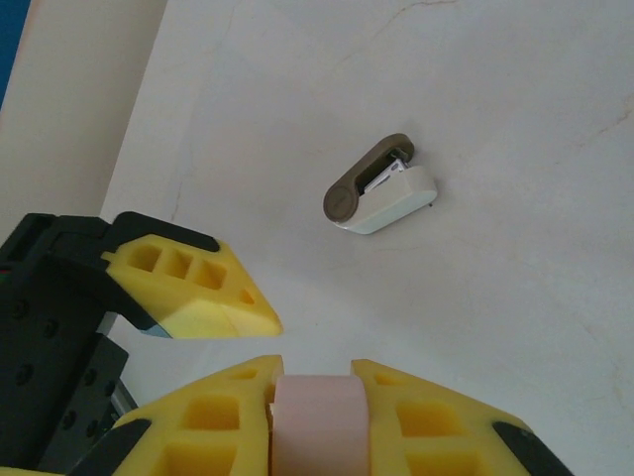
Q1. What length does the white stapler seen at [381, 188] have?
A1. 6.2 cm.

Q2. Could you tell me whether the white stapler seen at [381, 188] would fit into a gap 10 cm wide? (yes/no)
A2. Yes.

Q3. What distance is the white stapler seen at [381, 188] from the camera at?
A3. The white stapler seen at [381, 188] sits about 22.3 cm away.

